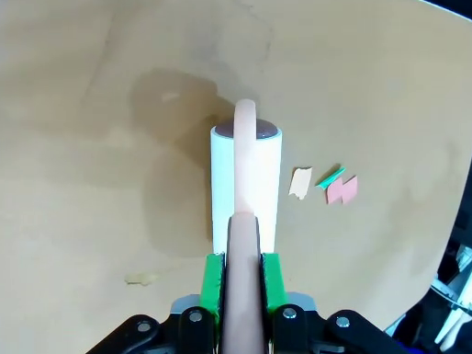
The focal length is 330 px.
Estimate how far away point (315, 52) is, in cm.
24.2
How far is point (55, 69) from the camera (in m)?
0.16
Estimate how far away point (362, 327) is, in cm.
9.9
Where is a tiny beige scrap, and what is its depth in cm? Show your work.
Pixel: (301, 176)
Opposite edges: (297, 195), (304, 168)
Size in the image = √((304 − 297)² + (195 − 168)²) = 28 px
Actual size ≈ 2.5 cm
Distance = focal length × actual size ÷ size in the image = 330 × 2.5 ÷ 28 = 29.5 cm
